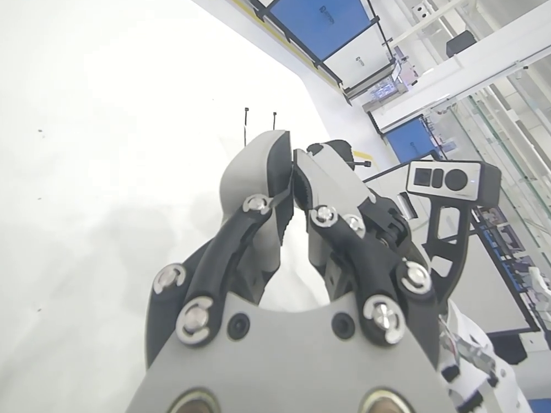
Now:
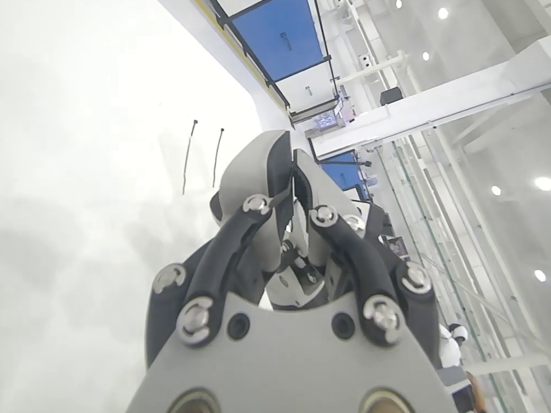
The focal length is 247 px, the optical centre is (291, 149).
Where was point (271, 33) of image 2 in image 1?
[311, 11]
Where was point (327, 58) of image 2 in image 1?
[375, 20]
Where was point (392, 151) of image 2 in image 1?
[471, 108]
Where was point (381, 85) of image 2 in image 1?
[444, 34]
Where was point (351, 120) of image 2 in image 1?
[414, 82]
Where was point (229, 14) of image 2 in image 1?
[266, 4]
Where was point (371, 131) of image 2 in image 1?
[440, 89]
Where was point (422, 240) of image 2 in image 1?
[526, 205]
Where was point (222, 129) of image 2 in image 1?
[275, 112]
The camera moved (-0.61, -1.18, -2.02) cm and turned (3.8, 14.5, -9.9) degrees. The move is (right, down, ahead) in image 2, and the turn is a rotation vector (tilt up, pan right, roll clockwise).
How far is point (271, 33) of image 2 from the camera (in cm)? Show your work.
Match in image 1: (311, 11)
Lens distortion: small
With the camera's turn undone = (311, 11) rotated by (-3.8, -14.5, 9.9) degrees = (270, 32)
Parallax in x = 270 − 271 = -1 px, too small to triangulate
Depth ≈ 251.7 cm
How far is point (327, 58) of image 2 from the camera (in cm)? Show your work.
Match in image 1: (375, 20)
Lens distortion: small
With the camera's turn undone = (375, 20) rotated by (-3.8, -14.5, 9.9) degrees = (326, 57)
Parallax in x = 326 − 327 = -1 px, too small to triangulate
Depth ≈ 308.5 cm
